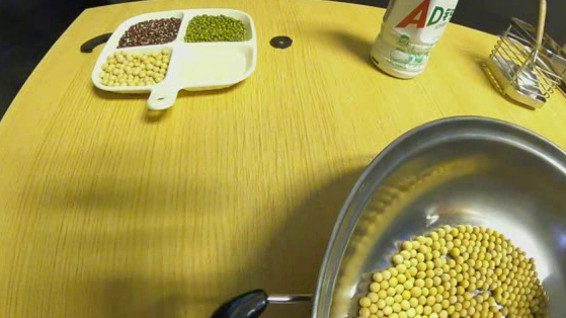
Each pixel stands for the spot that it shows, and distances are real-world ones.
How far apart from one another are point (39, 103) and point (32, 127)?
0.037m

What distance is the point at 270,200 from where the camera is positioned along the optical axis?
0.731 feet

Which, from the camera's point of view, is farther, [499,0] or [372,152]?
[499,0]

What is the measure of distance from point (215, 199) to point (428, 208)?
0.487 feet

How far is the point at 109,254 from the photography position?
18.0cm

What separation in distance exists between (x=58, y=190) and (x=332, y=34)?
0.364 m

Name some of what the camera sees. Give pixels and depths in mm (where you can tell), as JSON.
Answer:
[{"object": "wire utensil holder", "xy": [528, 64]}, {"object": "steel pot", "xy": [474, 163], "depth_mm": 195}, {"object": "milk-drink bottle", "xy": [420, 6], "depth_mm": 264}, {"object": "wooden table", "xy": [99, 204], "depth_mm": 202}, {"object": "divided bean tray", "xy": [175, 57], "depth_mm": 284}]

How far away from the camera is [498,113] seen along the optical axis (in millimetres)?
331

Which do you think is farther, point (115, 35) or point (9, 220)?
point (115, 35)

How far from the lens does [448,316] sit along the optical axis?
0.560 ft

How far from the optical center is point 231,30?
0.333 meters

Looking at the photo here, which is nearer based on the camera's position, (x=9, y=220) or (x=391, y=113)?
(x=9, y=220)

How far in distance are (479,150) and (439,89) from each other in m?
0.183

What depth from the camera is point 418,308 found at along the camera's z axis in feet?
0.568

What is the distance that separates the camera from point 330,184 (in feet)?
0.776

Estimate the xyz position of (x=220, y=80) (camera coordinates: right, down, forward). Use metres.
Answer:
(-0.053, -0.079, 0.272)

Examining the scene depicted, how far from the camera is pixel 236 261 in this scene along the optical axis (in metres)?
0.190

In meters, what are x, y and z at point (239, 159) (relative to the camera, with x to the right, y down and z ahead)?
(-0.033, 0.000, 0.242)
